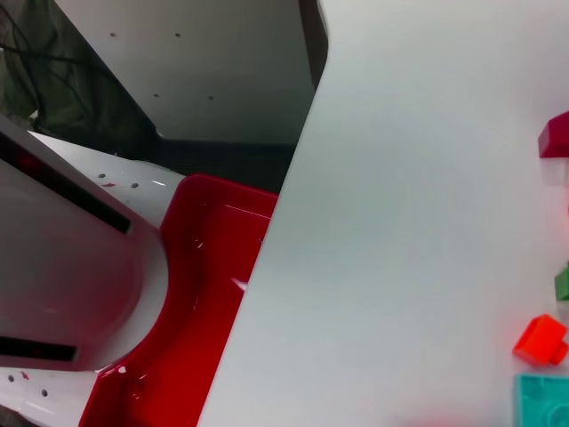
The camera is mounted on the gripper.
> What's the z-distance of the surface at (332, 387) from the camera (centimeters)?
around 20.7cm
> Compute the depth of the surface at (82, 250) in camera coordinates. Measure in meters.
around 0.555m
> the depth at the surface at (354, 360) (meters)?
around 0.209m
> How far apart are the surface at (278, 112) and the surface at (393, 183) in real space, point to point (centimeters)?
around 70.2cm
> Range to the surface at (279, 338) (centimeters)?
around 21.6cm
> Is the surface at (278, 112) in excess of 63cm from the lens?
yes
